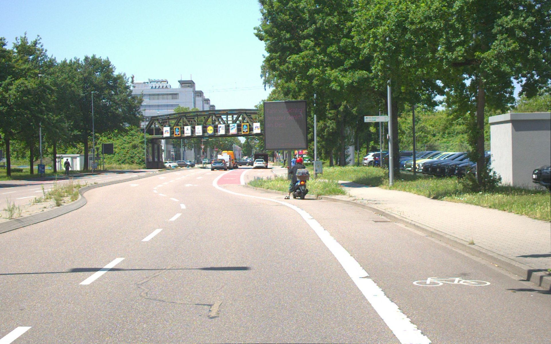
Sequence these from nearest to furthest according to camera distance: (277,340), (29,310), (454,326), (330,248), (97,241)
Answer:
(277,340), (454,326), (29,310), (330,248), (97,241)

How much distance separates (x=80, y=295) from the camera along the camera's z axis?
10706mm

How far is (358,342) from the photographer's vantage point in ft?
26.6

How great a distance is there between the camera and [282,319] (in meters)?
9.23

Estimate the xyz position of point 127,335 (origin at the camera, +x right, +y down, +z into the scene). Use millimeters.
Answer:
(-1276, 1458, 8612)

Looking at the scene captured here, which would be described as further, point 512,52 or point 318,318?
point 512,52

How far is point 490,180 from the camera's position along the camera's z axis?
1224 inches

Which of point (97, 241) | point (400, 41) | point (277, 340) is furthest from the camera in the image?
point (400, 41)

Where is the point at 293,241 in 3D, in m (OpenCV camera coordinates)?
(0.36, 1.31, 17.76)

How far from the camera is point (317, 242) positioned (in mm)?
17513

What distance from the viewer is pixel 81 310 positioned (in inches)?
386

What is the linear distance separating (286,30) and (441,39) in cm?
1734

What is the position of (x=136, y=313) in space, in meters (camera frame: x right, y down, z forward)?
(-1.36, 1.42, 9.72)

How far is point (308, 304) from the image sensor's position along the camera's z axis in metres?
10.2

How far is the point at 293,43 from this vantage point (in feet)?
162

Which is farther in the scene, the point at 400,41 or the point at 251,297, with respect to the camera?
the point at 400,41

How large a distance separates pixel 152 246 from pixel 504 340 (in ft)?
30.6

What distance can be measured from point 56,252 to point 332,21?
108 feet

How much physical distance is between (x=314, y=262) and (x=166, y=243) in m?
4.04

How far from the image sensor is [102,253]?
15.6m

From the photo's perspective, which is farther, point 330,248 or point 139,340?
point 330,248

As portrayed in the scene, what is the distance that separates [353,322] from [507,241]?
750cm

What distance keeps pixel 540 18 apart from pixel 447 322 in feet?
63.4
